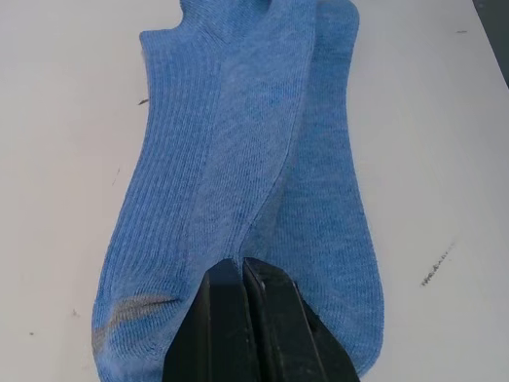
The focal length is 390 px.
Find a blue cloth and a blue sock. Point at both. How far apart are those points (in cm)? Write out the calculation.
Blue cloth: pixel (219, 190), depth ~ 13.1 cm
Blue sock: pixel (320, 241), depth ~ 12.2 cm
Offset in the image plane ~ 3.6 cm
Depth offset = 13.1 - 12.2 = 0.9 cm
Total distance = sqrt(offset in the image plane**2 + depth offset**2) = sqrt(3.6**2 + 0.9**2) = 3.7 cm
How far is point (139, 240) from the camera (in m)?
0.129
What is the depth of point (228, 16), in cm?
18.4
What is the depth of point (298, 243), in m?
0.122
